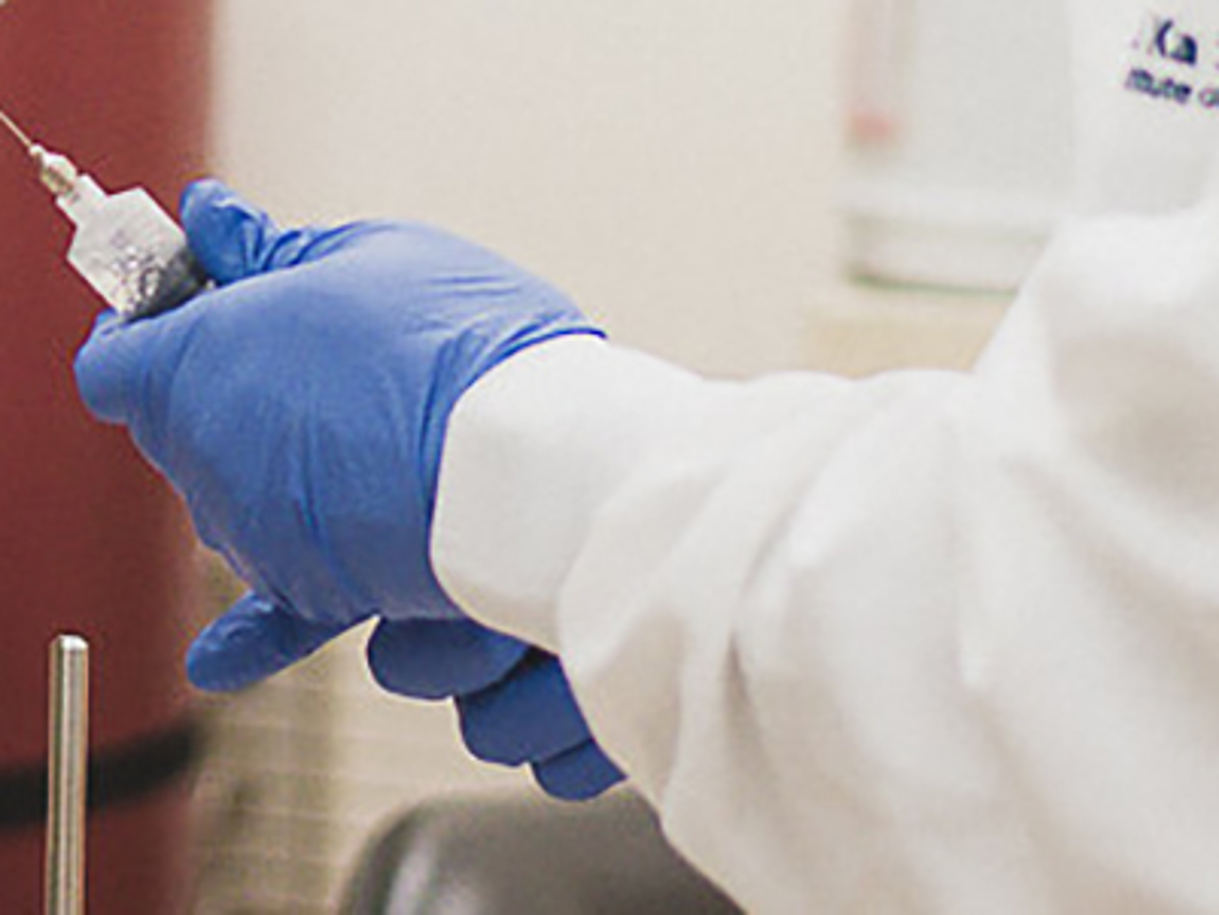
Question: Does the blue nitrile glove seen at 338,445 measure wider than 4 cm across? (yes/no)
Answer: Yes

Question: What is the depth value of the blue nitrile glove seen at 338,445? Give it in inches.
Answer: About 47.4 in

